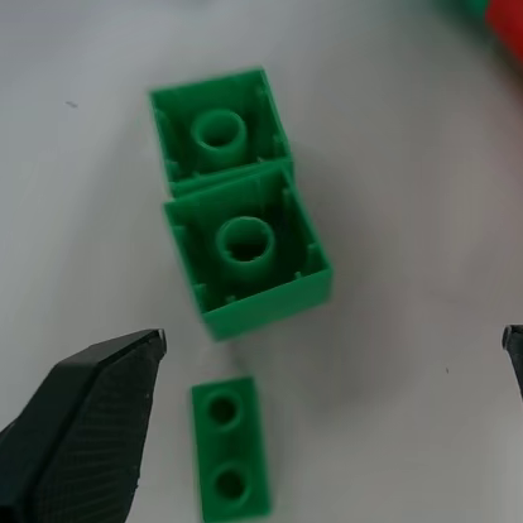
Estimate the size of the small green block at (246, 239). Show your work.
Actual span ~ 3.7 cm
Opposite edges: (225, 184), (276, 318)
Span in pixels = sqrt((276 - 225)**2 + (318 - 184)**2) = 143 px
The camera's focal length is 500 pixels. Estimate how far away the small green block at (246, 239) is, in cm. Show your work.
Distance from the camera = focal length * actual span / span in pixels = 500 * 3.7 / 143 = 12.9 cm
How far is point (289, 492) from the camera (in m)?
0.12
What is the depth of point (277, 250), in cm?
13.4
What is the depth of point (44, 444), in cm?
6.1
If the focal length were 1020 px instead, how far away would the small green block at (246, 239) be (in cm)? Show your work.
Distance from the camera = focal length * actual span / span in pixels = 1020 * 3.7 / 143 = 26.4 cm
